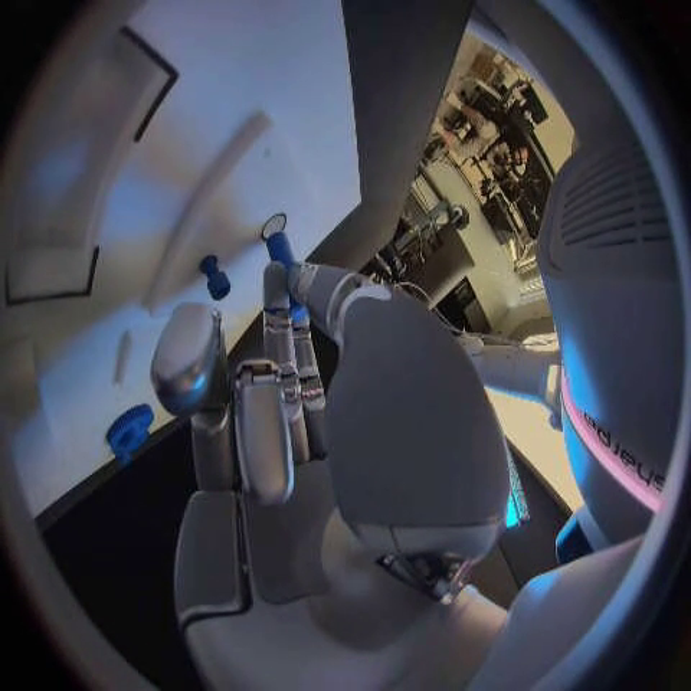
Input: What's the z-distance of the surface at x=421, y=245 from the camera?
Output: approximately 129.2 cm
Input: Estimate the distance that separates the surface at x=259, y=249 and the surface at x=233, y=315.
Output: approximately 8.2 cm
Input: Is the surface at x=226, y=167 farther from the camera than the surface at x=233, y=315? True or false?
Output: false
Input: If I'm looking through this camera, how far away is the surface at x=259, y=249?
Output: approximately 13.7 cm
